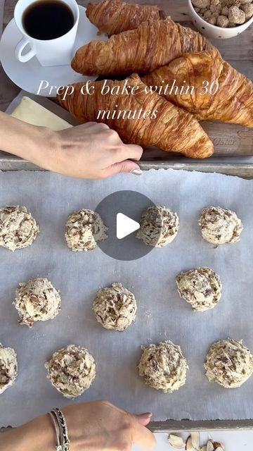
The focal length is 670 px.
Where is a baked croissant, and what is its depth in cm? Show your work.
Position in the image: (139, 126)
Edge pixels: (62, 91), (212, 144)
Size in pixels = sqrt((212 - 62)**2 + (144 - 91)**2) = 159 px
True size ~ 18.2 cm
Distance = focal length * true size / size in pixels = 670 * 18.2 / 159 = 76.7 cm
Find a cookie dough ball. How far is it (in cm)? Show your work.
Position in the image: (71, 371)
Edge pixels: (68, 397), (74, 344)
Size in pixels = sqrt((74 - 68)**2 + (397 - 344)**2) = 53 px
True size ~ 5.8 cm
Distance = focal length * true size / size in pixels = 670 * 5.8 / 53 = 73.3 cm
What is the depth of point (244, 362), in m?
0.741
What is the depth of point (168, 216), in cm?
78.2
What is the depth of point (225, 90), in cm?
76.9
